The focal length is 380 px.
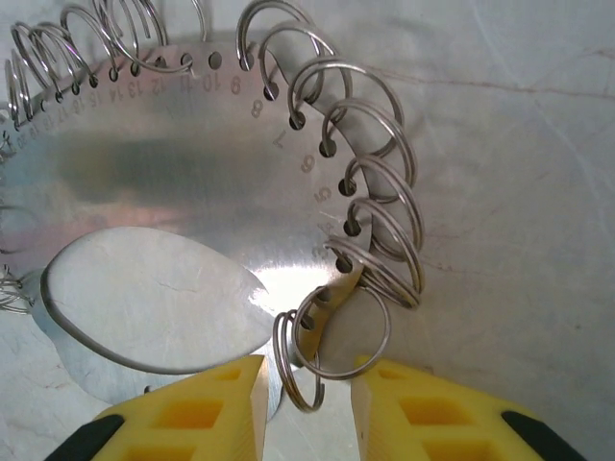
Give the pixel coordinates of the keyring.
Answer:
(171,70)

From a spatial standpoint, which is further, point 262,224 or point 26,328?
point 26,328

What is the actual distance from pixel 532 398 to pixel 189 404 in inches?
2.68

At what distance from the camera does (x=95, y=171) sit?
0.418 feet

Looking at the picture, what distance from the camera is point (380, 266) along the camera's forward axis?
0.275 feet

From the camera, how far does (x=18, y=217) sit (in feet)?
0.511

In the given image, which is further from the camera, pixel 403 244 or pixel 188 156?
pixel 188 156

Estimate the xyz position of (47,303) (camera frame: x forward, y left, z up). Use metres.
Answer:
(0.158, 0.108, -0.030)

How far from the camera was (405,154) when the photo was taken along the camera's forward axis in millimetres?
78

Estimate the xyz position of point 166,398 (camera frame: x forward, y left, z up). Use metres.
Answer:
(0.071, 0.026, -0.031)

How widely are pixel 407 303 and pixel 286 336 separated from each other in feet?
0.112

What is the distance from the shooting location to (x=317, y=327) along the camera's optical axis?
0.094m

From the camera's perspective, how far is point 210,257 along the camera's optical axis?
110mm

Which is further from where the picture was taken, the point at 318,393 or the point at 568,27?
the point at 318,393

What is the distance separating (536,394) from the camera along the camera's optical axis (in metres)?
0.075

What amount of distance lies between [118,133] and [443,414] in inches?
4.62

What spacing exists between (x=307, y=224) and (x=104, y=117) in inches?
3.09

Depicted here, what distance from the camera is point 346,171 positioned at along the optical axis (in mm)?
83
